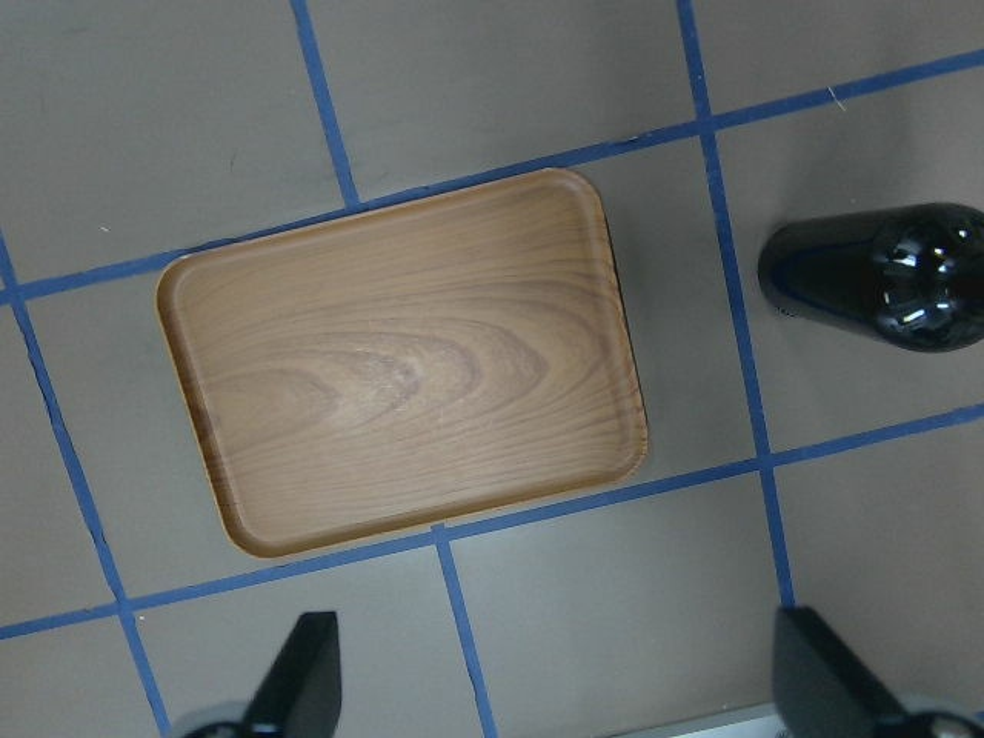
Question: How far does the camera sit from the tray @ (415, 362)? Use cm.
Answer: 49.6 centimetres

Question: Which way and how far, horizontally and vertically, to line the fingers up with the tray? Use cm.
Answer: 6.9 centimetres to the left / 2.8 centimetres up

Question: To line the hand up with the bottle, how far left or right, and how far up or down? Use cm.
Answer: 17.8 centimetres to the right / 8.4 centimetres up

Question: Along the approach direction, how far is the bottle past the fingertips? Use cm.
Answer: 19.2 centimetres

